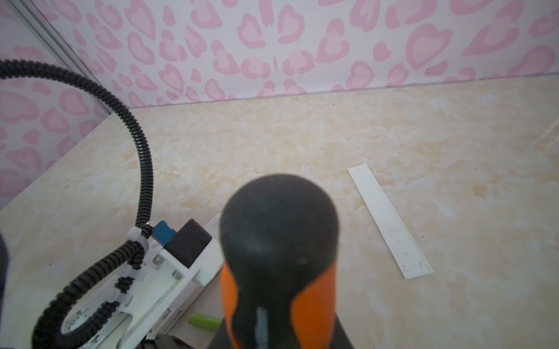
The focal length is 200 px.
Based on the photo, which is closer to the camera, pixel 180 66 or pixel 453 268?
pixel 453 268

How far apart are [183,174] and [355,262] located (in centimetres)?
32.3

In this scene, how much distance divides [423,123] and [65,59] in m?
0.898

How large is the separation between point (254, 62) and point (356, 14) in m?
0.232

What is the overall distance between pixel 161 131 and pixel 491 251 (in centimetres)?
61.8

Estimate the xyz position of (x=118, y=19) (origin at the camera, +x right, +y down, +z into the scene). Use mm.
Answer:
(-383, -353, 469)

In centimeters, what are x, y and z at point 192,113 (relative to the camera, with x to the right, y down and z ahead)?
(-22.5, -15.3, 51.3)

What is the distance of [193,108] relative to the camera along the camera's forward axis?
20.89 inches

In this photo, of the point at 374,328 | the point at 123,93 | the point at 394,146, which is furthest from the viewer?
the point at 123,93

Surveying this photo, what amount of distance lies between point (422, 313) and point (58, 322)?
26.8 centimetres

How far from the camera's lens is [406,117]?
347mm

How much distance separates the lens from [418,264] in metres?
0.206

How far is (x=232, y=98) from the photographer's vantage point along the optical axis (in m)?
0.555

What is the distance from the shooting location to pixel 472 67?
1.270 ft

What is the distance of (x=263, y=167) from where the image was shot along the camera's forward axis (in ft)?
1.121

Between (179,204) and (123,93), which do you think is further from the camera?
(123,93)

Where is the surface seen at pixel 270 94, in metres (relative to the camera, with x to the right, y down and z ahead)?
(-0.021, -0.203, 0.523)

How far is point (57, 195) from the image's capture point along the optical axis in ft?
1.358

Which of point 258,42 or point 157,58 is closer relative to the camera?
point 258,42

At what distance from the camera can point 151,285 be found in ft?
0.477

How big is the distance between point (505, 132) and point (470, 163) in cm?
8.7

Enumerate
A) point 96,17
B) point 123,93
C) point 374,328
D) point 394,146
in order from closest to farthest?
point 374,328
point 394,146
point 96,17
point 123,93

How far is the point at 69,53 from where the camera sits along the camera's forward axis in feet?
1.808
